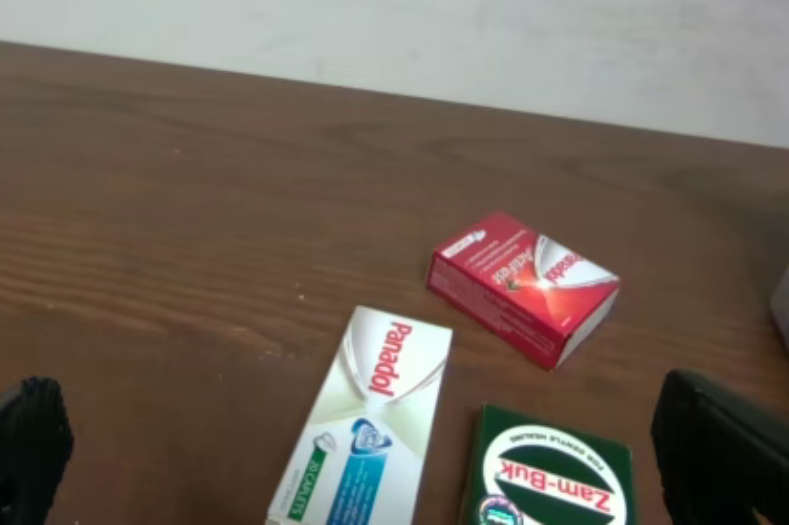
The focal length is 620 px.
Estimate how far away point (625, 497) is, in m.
0.242
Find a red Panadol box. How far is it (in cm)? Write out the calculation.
Location: (514, 279)
Edge pixels: (457, 237), (591, 329)
Span in the image = √((591 − 457)² + (329 − 237)²) = 163 px
True span ≈ 8.8 cm
Distance = focal length × true span / span in the image = 620 × 8.8 / 163 = 33.5 cm
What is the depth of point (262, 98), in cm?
57.6
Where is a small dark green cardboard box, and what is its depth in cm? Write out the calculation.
Location: (547, 470)
Edge pixels: (470, 466), (631, 466)
Span in the image = 631 − 470 = 161 px
True span ≈ 6.8 cm
Distance = focal length × true span / span in the image = 620 × 6.8 / 161 = 26.2 cm
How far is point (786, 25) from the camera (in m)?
0.547
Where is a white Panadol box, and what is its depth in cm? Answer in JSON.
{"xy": [348, 489], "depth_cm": 23.1}
